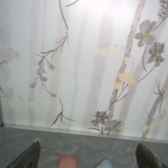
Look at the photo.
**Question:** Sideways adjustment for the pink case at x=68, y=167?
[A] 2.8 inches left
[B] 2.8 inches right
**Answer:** [A] 2.8 inches left

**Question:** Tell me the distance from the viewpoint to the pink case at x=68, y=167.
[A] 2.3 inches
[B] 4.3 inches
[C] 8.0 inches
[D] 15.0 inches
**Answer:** [D] 15.0 inches

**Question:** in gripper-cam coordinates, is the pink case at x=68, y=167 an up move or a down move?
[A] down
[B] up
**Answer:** [A] down

